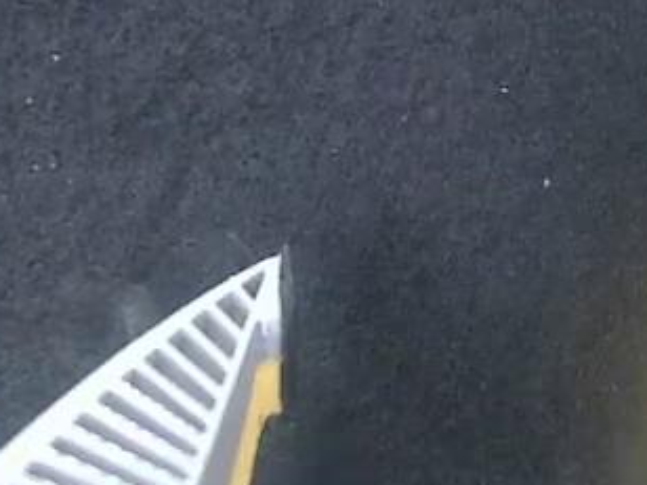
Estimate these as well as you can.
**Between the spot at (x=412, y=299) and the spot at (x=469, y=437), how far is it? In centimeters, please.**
Best guess: 2.4 centimeters.

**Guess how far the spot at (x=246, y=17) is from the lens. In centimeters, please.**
Close to 15.9 centimeters.

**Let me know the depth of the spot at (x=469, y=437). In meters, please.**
The depth is 0.157 meters.

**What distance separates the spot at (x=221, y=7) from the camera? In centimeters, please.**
15.9 centimeters, roughly.

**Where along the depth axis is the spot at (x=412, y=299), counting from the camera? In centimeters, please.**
It's 15.8 centimeters away.

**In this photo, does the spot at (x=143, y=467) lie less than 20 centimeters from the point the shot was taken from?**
Yes.

